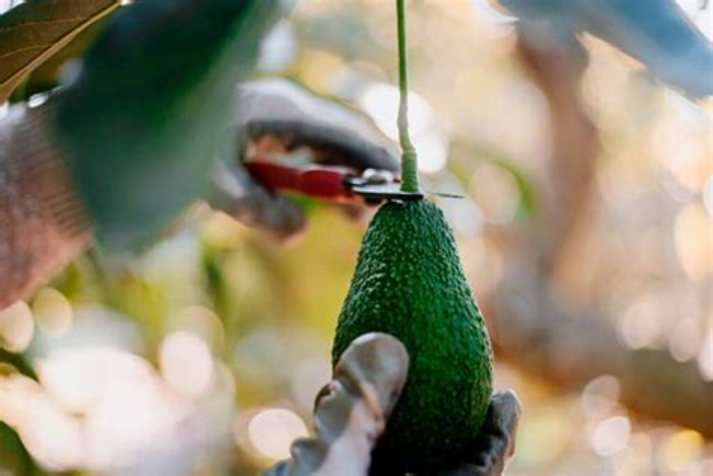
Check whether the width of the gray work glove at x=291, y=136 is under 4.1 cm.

no

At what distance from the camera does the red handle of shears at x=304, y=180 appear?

93.4 cm or so.

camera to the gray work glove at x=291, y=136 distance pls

I'd say 102.7 cm.

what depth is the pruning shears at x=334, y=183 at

Around 90.2 cm.

